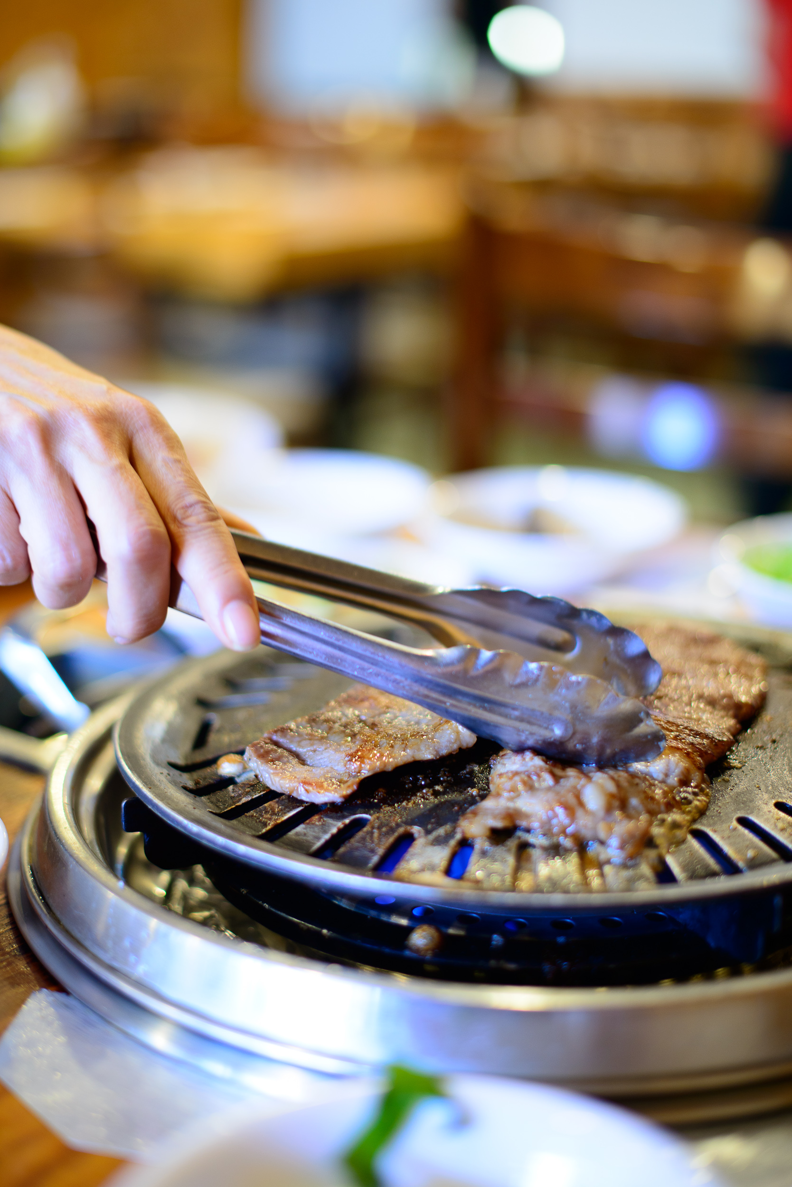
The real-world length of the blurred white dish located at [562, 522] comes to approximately 13.4 centimeters.
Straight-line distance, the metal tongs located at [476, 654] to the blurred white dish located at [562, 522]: 32.9 centimeters.
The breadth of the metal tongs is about 3.9 centimeters.
